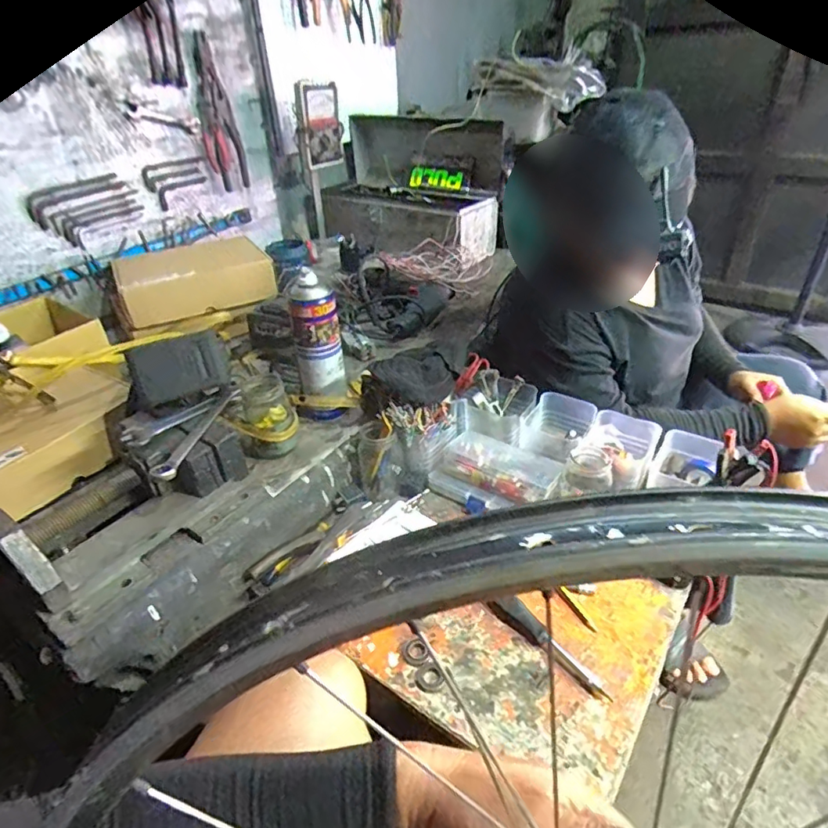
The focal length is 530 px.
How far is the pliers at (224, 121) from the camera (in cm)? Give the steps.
Edges: (198, 30), (244, 188)
Actual size across the line of sight ≈ 35.6 cm
Size in the image = sqrt((244 - 198)^2 + (188 - 30)^2) = 165 px
Distance = focal length * actual size / size in the image = 530 * 35.6 / 165 = 114.4 cm
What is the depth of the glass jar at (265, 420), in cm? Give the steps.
Edges: (270, 372), (269, 458)
Actual size across the line of sight ≈ 12.1 cm
Size in the image = sqrt((270 - 269)^2 + (458 - 372)^2) = 86 px
Distance = focal length * actual size / size in the image = 530 * 12.1 / 86 = 74.6 cm
